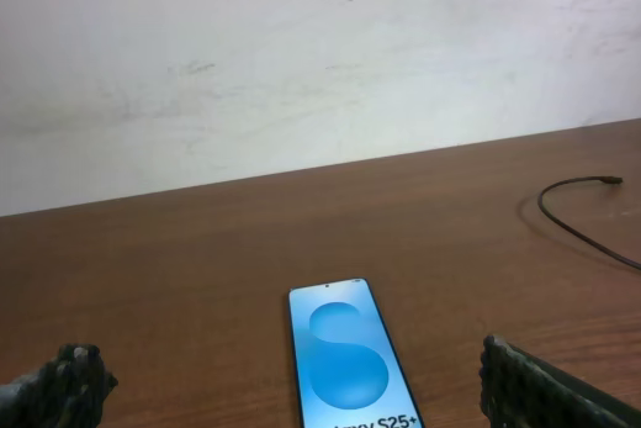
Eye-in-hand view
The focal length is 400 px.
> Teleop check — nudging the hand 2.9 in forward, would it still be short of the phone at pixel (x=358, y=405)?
yep
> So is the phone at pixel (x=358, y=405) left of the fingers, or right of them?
right
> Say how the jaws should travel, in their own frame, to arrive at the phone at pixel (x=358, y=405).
right by 1.7 in, down by 6.1 in, forward by 4.6 in
